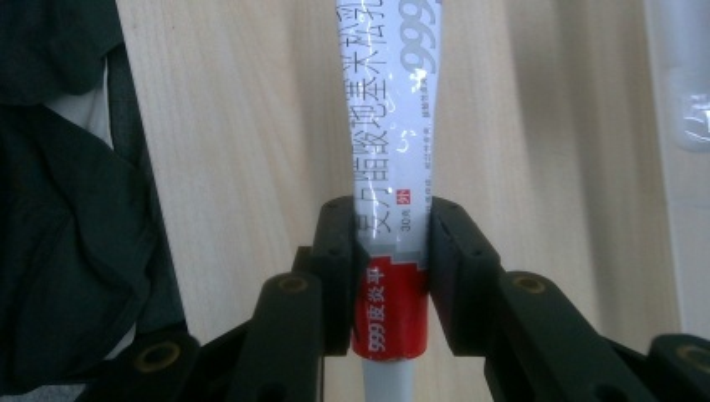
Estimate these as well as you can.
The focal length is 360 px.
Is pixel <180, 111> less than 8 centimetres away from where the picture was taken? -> No.
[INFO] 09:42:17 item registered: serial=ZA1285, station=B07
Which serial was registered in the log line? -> The registered serial was ZA1285.
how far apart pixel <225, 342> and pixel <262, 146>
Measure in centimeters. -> 10.2 centimetres.
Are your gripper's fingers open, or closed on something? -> Closed on a tube.
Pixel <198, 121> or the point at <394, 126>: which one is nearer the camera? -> The point at <394, 126>.
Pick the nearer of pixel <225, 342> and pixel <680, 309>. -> Pixel <225, 342>.
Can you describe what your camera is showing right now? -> My black gripper is holding a red-and-white 999 tube with Chinese writing above a light wooden surface, with dark fabric on the left.
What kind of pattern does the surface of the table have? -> Light wood grain.
